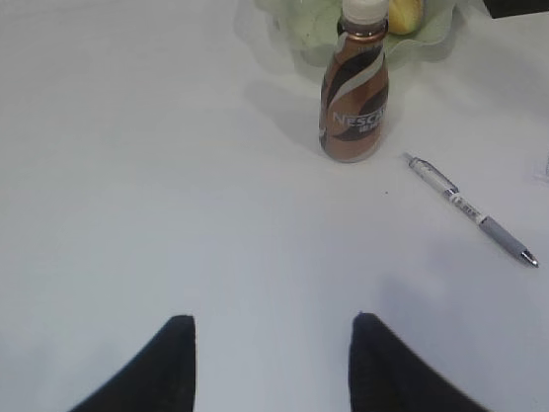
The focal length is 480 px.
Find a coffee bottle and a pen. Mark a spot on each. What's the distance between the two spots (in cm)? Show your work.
Coffee bottle: at (355, 78), depth ≈ 37.6 cm
Pen: at (424, 168), depth ≈ 44.2 cm
Gap across the image ≈ 9.7 cm
Depth gap = 44.2 - 37.6 = 6.6 cm
Total distance = √(gap across the image² + depth gap²) = √(9.7² + 6.6²) = 11.7 cm
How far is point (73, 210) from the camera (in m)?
0.458
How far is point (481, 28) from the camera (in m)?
0.534
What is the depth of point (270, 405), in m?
0.360
